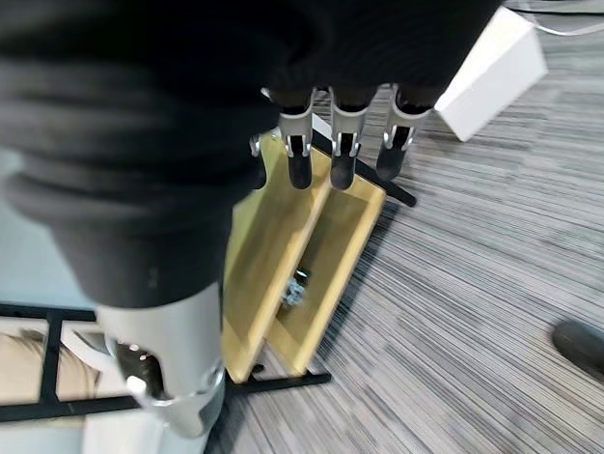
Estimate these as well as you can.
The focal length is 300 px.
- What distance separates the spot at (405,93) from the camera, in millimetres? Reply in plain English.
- The spot at (405,93) sits about 102 mm away.
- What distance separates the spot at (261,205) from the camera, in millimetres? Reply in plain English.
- The spot at (261,205) sits about 786 mm away.
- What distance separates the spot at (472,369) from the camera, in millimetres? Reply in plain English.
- The spot at (472,369) sits about 605 mm away.
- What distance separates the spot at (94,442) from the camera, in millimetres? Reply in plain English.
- The spot at (94,442) sits about 912 mm away.
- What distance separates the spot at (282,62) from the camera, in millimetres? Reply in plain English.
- The spot at (282,62) sits about 62 mm away.
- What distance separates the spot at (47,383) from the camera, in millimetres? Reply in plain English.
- The spot at (47,383) sits about 451 mm away.
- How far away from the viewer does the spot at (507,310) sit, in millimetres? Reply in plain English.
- That's 596 mm.
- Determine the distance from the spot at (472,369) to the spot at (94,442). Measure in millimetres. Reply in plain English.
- They're about 1131 mm apart.
